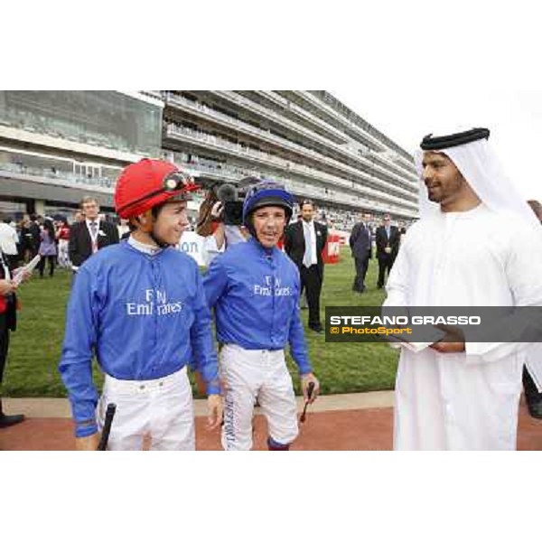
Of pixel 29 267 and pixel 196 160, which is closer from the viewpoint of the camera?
pixel 29 267

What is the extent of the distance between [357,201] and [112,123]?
5.35 ft

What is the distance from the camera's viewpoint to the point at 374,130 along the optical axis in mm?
2137

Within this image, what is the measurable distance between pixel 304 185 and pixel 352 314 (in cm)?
105

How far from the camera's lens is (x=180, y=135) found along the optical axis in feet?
10.8

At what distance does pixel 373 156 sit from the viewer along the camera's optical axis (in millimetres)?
2482

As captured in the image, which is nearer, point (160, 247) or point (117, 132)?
point (160, 247)

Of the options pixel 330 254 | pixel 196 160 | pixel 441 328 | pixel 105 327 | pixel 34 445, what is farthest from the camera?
pixel 330 254

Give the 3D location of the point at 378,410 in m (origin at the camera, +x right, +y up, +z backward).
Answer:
(0.69, -0.90, -2.83)

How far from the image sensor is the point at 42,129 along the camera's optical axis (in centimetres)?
225

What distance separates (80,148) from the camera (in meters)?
2.51

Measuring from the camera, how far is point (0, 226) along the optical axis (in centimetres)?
261

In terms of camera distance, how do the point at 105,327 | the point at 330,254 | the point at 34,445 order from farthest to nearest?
the point at 330,254 → the point at 34,445 → the point at 105,327

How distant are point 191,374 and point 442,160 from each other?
2.62m

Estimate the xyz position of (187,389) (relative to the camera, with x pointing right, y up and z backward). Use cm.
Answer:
(-32, -45, -168)

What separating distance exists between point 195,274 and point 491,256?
1147mm

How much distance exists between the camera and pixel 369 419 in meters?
2.71

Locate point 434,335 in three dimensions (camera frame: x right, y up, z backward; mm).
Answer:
(681, -270, -1841)

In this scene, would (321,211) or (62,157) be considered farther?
(321,211)

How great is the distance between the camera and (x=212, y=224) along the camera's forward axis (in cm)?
282

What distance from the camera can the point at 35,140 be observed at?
2.38 metres

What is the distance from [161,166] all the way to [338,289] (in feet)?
4.73

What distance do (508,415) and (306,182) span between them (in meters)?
1.68
